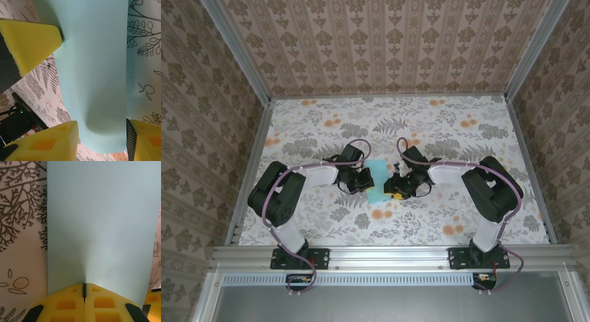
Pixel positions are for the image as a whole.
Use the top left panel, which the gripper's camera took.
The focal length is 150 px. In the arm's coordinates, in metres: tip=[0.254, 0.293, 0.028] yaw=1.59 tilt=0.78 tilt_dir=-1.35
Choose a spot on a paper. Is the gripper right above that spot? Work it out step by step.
Paper: at (92, 55)
Going straight down, the gripper lands at: (113, 116)
Offset right in the picture ~ -0.021 m
Offset up in the picture ~ 0.038 m
Picture right, in the arm's axes = (cos(yaw), sin(yaw)) = (cos(1.59), sin(1.59)) = (-0.019, 1.000)
Picture up, in the arm's axes = (-sin(yaw), cos(yaw)) = (-1.000, -0.019)
Move = offset right * picture right + offset up * picture up = -0.021 * (-0.019, 1.000) + 0.038 * (-1.000, -0.019) = (-0.038, -0.022) m
Target = tip + move = (0.254, 0.293) + (-0.038, -0.022) = (0.216, 0.271) m
Distance to move = sqrt((-0.038)**2 + (-0.022)**2) = 0.044 m
Lined up (within 0.02 m)? 0.044 >= 0.02, so no
